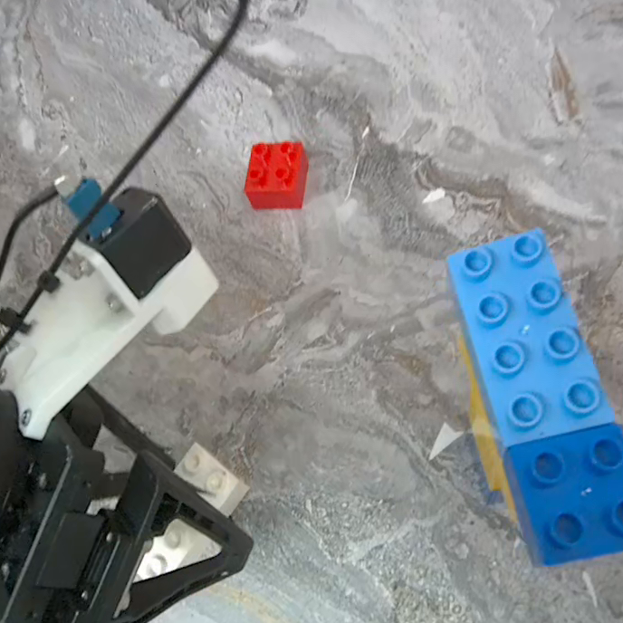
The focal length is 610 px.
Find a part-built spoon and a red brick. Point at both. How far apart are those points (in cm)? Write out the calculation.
Part-built spoon: at (548, 387), depth ≈ 18.5 cm
Red brick: at (275, 177), depth ≈ 36.0 cm
Offset across the image ≈ 13.6 cm
Depth offset = 36.0 − 18.5 = 17.5 cm
Distance = √(offset across the image² + depth offset²) = √(13.6² + 17.5²) = 22.2 cm
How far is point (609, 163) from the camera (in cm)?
33.2
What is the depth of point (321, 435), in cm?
32.3
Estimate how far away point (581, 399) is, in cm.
18.1
